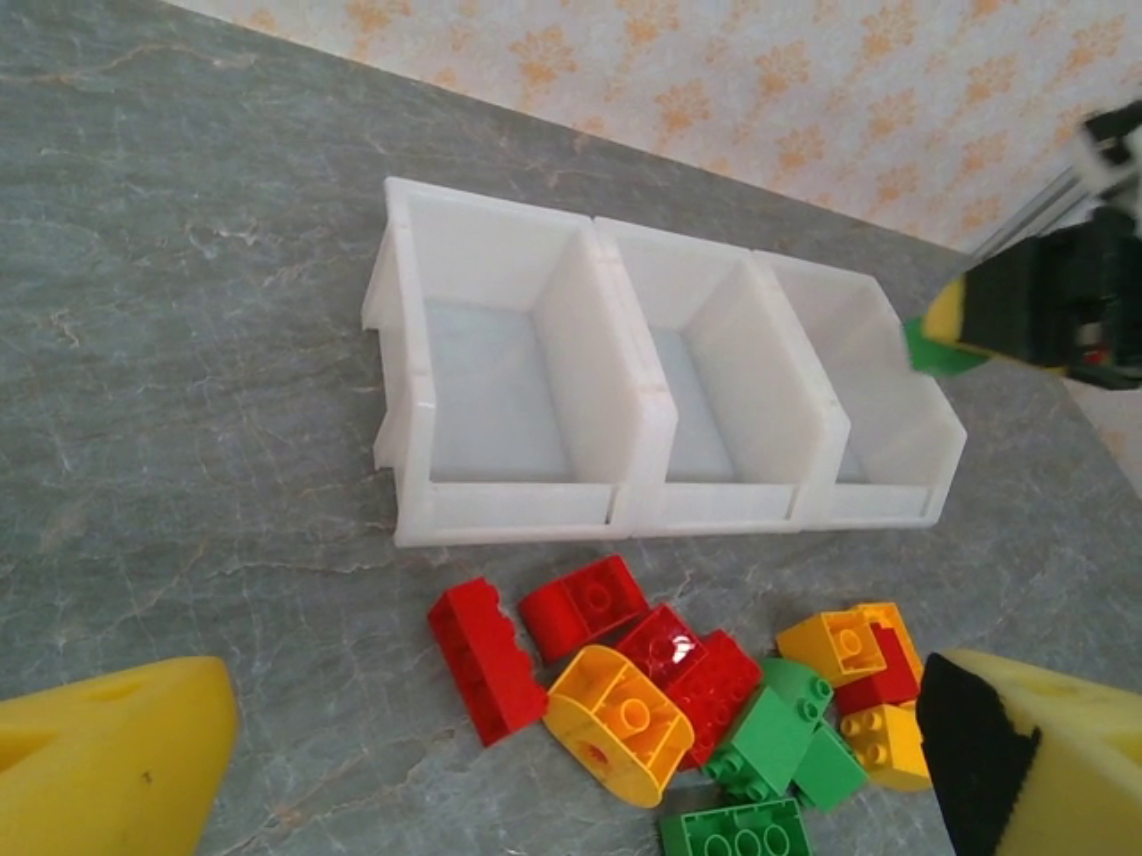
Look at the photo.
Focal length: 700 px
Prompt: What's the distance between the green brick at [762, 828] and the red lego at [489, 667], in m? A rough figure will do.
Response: 0.14

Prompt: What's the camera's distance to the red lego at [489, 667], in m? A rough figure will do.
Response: 0.29

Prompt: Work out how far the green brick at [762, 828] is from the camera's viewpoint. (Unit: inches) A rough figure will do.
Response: 12

